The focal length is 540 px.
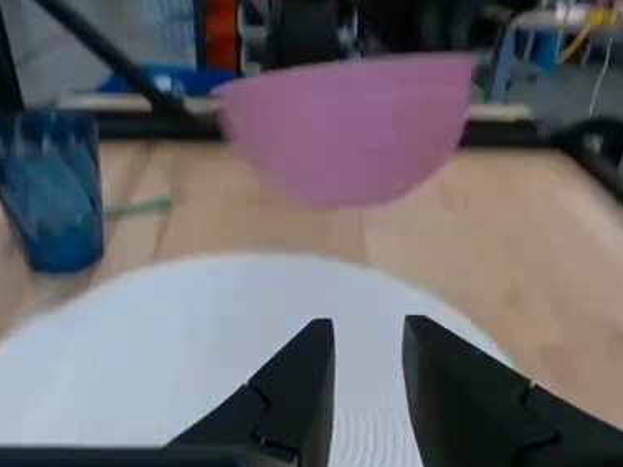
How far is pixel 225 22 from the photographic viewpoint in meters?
2.526

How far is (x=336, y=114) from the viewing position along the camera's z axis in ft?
0.831

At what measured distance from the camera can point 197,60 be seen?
261.6 cm

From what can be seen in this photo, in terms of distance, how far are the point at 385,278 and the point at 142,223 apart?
23.9cm

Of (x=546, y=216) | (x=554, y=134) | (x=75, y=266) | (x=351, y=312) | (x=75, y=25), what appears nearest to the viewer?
(x=351, y=312)

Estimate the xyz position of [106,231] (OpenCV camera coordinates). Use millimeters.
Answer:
(-192, -1, 502)

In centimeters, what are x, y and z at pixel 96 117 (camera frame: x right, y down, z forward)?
(-28.1, -15.1, 70.2)

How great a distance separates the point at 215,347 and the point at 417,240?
0.231 metres

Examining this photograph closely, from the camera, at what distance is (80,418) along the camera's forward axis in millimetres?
318

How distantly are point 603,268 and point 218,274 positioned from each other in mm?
346

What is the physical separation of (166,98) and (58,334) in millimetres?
376

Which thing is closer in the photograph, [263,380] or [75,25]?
[263,380]

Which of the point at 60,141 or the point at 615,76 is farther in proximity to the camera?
the point at 615,76

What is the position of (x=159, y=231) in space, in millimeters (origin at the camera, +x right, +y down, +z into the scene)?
(-144, -1, 506)

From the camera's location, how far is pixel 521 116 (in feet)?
2.569

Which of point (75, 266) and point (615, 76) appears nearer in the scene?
point (75, 266)

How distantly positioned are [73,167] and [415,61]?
28.2cm

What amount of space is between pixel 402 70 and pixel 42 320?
30.9cm

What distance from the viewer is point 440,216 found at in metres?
0.555

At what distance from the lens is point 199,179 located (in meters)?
0.606

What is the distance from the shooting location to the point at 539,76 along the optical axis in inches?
148.99

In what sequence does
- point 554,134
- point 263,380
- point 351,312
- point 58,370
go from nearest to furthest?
point 263,380
point 58,370
point 351,312
point 554,134

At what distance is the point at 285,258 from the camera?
0.472m
